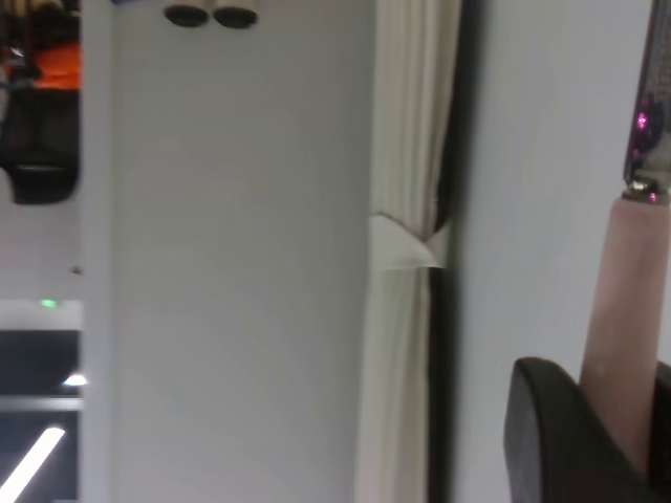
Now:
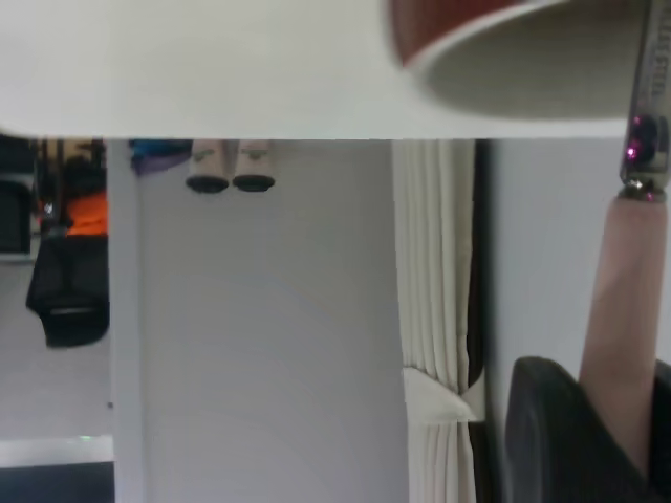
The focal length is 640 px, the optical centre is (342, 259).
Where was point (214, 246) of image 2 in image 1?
[190, 85]
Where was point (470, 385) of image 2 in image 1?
[435, 231]
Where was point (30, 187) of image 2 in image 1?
out of view
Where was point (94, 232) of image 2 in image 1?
[65, 86]
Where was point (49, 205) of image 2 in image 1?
[17, 50]
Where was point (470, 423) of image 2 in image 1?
[430, 269]
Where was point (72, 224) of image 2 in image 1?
[42, 77]
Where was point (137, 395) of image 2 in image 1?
[108, 230]
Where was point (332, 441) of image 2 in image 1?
[298, 288]
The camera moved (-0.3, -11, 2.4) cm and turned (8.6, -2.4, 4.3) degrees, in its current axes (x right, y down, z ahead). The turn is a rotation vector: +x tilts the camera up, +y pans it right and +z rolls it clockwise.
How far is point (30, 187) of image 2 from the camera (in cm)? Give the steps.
In image 1: out of view, so can't triangulate
Depth by eye ≈ 288.5 cm
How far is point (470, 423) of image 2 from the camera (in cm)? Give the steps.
In image 1: (430, 269)
Lens distortion: small
With the camera's turn undone = (430, 269) rotated by (-8.6, 2.4, -4.3) degrees = (463, 359)
Disparity in y = 359 - 423 = -64 px
Pixels from centre = 359 - 259 = 100 px
Depth = (focal length * move down - pixels from centre * move ahead) / disparity = (640 * (-11) - 100 * 2.4) / (-64) = (-7040 - 240) / (-64) = -7280 / (-64) = 113.8 cm
